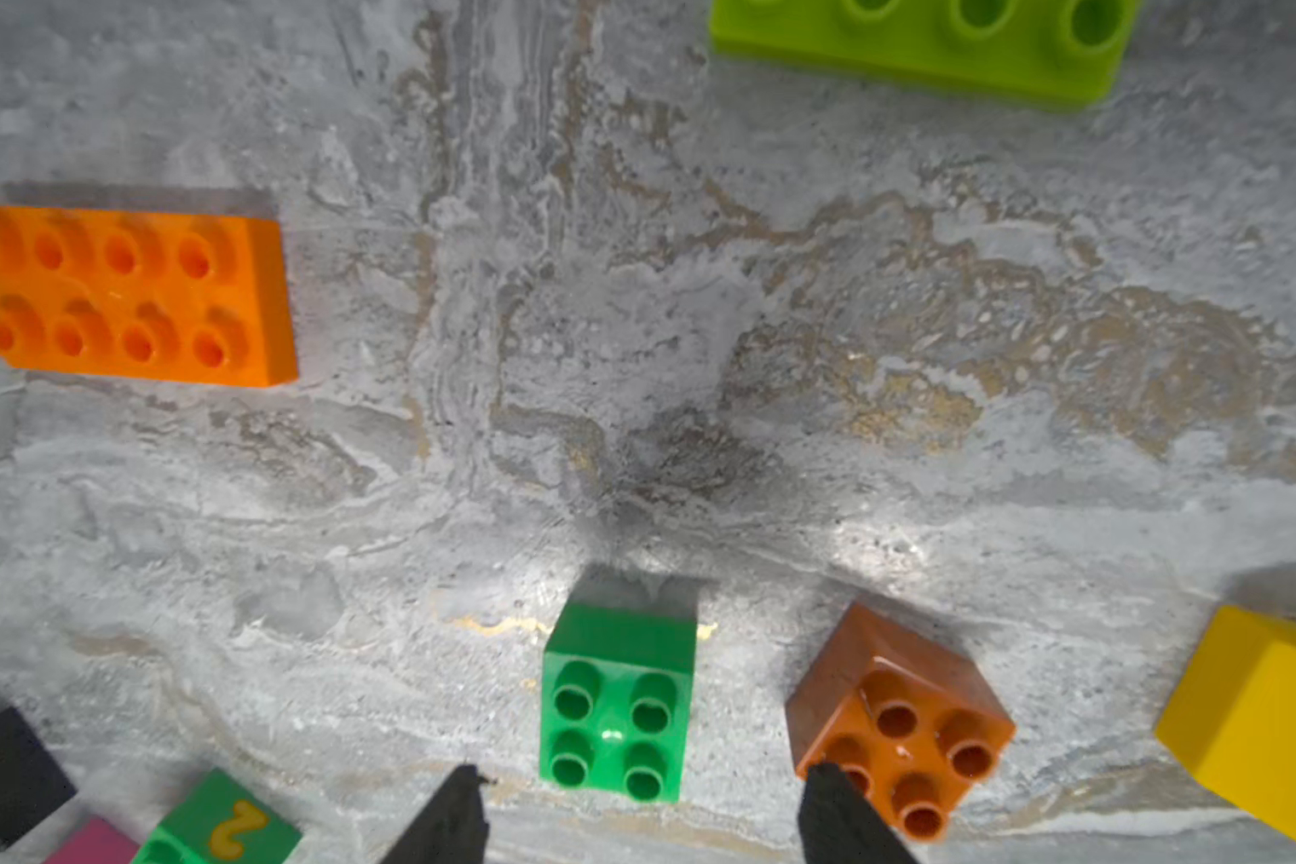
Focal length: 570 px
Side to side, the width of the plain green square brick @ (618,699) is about 3.0 centimeters.
